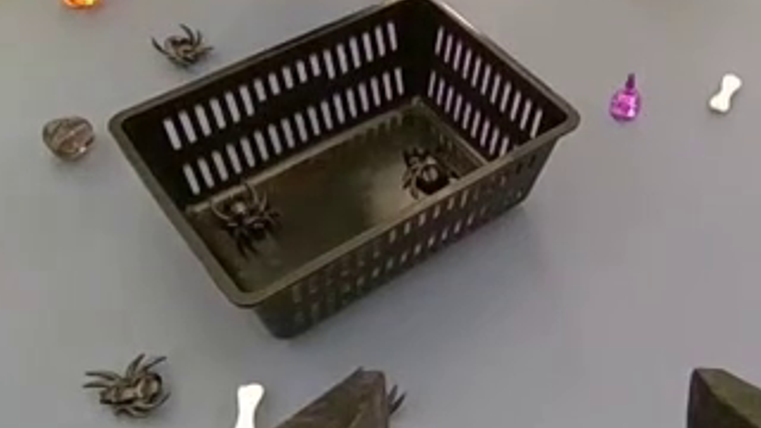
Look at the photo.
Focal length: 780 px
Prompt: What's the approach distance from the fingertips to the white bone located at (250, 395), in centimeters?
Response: It's 15.9 cm.

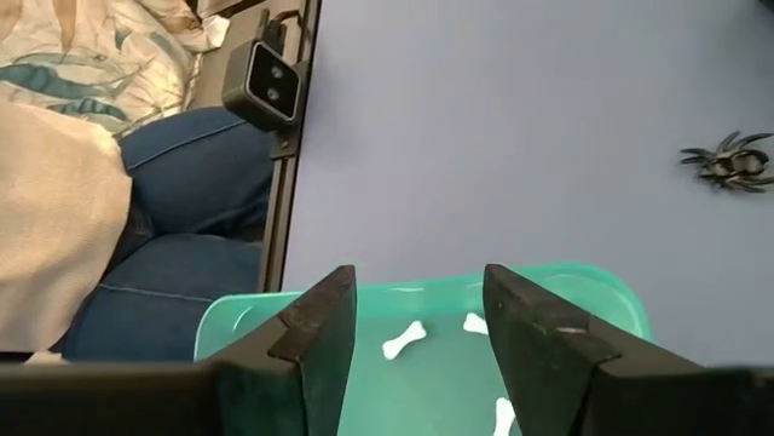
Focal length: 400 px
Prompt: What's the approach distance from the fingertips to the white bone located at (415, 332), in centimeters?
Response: It's 7.9 cm.

